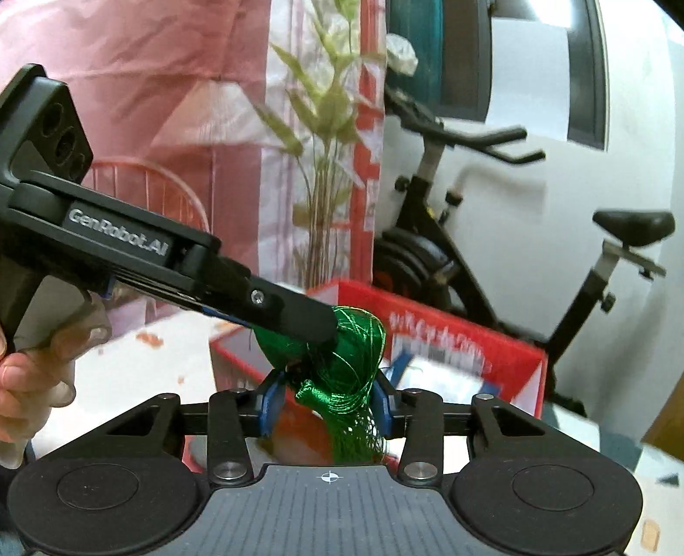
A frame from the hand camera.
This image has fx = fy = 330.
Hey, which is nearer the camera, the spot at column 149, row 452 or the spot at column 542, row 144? The spot at column 149, row 452
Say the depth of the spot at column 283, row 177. 65.3cm
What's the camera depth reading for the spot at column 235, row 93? 50.0cm
